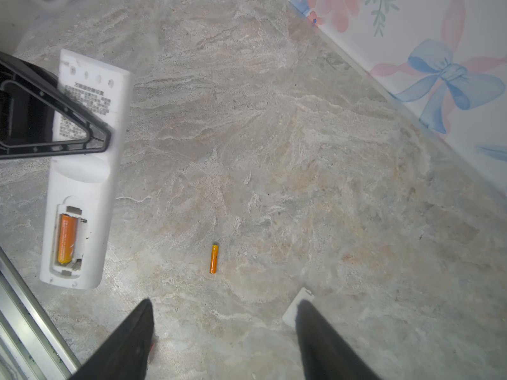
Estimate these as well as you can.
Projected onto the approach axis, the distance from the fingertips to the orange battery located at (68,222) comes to 86 mm.
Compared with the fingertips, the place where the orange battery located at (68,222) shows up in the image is higher.
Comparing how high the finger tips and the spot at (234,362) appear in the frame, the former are higher.
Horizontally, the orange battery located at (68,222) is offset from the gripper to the left.
